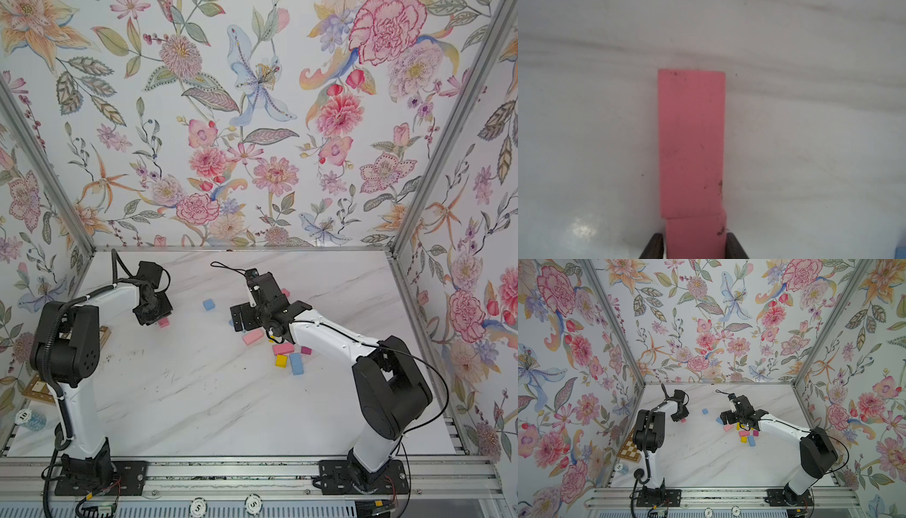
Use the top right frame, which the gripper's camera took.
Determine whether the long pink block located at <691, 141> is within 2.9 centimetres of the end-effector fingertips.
No.
